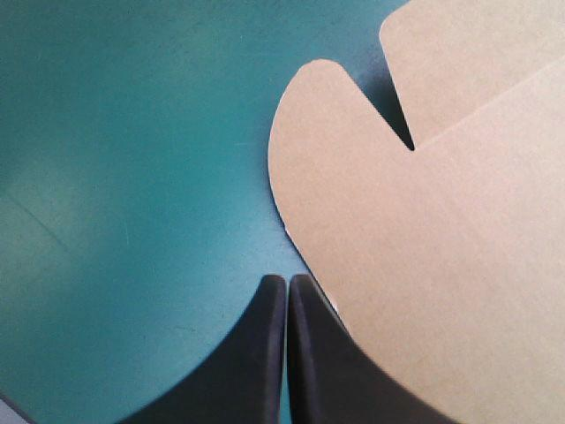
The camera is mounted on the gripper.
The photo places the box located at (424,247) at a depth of 27.7 cm.
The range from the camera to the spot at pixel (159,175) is 31.2 cm.
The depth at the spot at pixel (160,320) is 27.7 cm.
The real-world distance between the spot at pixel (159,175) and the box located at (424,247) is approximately 18.7 cm.
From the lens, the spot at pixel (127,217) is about 30.0 cm away.
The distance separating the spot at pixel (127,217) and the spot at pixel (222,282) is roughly 7.9 cm.
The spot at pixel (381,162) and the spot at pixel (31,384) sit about 25.8 cm from each other.
